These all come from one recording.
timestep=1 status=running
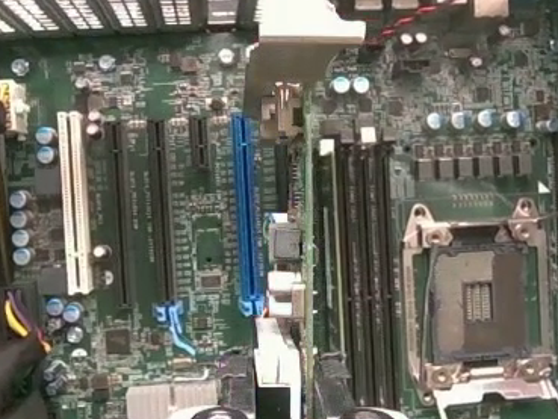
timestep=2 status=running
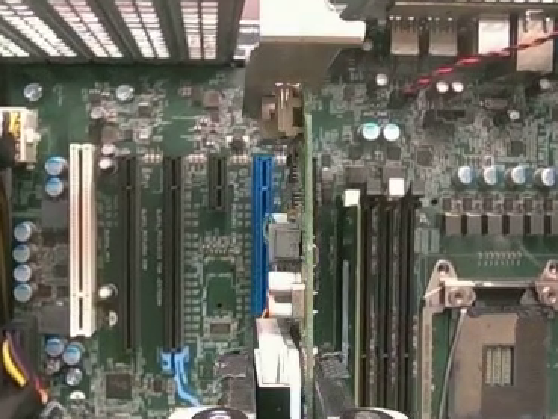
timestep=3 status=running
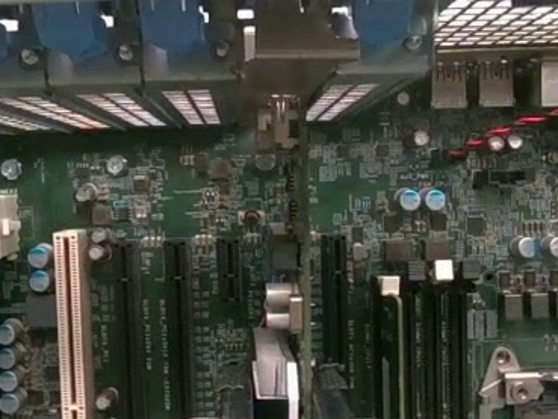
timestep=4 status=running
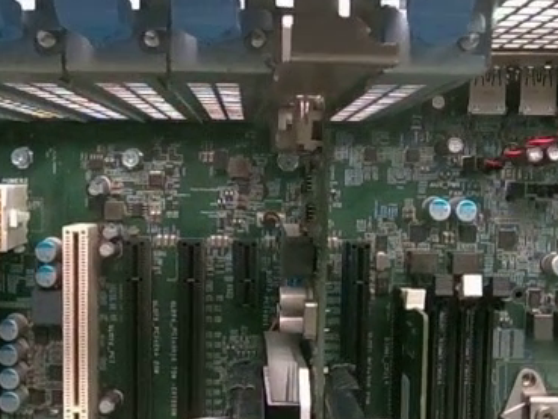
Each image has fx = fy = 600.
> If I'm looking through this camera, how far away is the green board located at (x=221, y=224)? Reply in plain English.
About 22.5 centimetres.
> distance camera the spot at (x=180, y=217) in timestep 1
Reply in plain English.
The depth is 29.3 centimetres.
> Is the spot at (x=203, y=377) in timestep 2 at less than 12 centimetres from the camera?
No.
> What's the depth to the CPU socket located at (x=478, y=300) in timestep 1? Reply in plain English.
30.9 centimetres, roughly.
